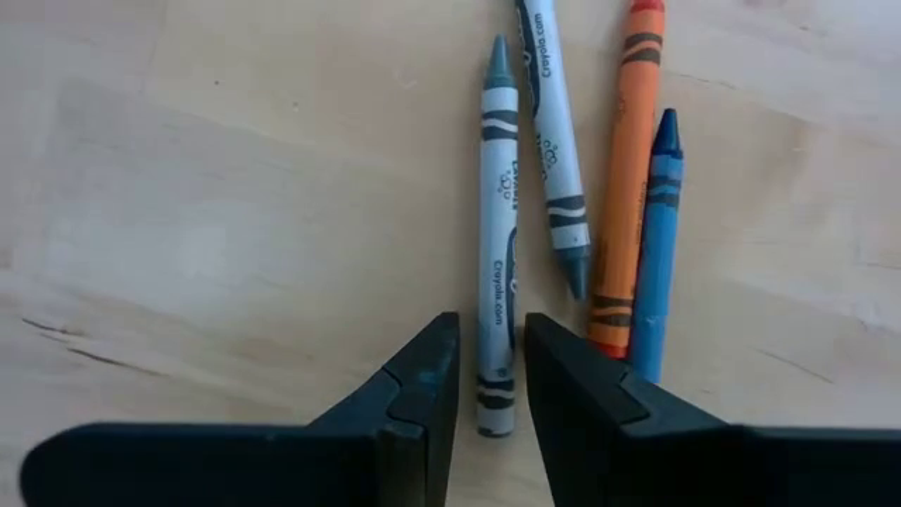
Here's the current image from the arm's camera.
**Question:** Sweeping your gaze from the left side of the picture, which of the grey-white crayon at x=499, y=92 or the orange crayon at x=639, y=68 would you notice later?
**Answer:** The orange crayon.

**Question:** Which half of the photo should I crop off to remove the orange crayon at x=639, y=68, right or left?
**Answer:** Right.

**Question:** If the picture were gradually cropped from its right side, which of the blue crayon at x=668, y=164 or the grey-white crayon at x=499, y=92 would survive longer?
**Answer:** The grey-white crayon.

